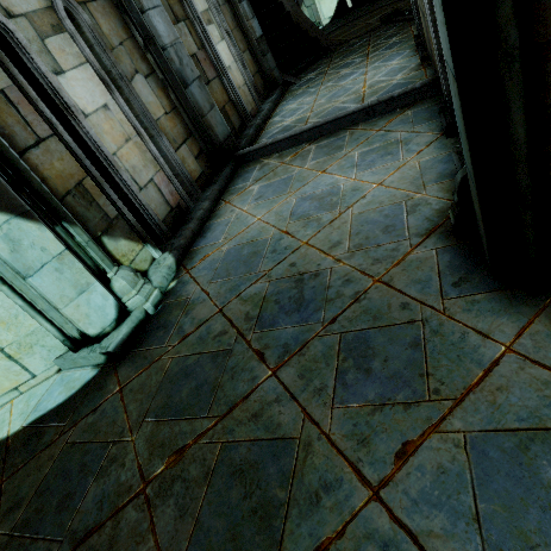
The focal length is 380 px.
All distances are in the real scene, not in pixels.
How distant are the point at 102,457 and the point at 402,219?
2700mm

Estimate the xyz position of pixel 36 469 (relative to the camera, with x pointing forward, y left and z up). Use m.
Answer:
(2.81, 1.63, -1.32)

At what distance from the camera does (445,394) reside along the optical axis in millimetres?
1847

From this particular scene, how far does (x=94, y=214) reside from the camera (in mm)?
3612

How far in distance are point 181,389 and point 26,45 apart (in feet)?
10.4

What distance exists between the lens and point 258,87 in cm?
772

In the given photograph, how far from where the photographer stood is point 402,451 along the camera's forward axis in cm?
176

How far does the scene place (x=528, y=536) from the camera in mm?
1363

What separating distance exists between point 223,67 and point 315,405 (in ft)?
20.3

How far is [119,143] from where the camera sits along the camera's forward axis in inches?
159

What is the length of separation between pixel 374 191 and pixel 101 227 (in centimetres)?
260

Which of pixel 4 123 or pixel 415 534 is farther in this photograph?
pixel 4 123

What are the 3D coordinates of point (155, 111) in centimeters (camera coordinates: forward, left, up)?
(464, 147, 204)

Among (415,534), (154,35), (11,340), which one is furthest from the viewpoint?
(154,35)

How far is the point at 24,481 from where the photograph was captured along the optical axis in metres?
2.77

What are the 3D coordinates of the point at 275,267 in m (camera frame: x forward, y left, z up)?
(3.31, -0.01, 0.08)

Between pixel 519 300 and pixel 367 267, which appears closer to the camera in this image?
pixel 519 300

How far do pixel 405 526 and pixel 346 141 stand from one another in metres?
4.15

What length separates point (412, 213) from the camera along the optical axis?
9.81 ft

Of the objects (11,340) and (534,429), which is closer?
(534,429)

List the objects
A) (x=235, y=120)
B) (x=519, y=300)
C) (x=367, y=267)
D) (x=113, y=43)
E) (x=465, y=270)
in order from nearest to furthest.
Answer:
(x=519, y=300)
(x=465, y=270)
(x=367, y=267)
(x=113, y=43)
(x=235, y=120)

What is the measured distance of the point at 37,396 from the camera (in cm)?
349

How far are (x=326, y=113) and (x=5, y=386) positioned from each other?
5293 mm
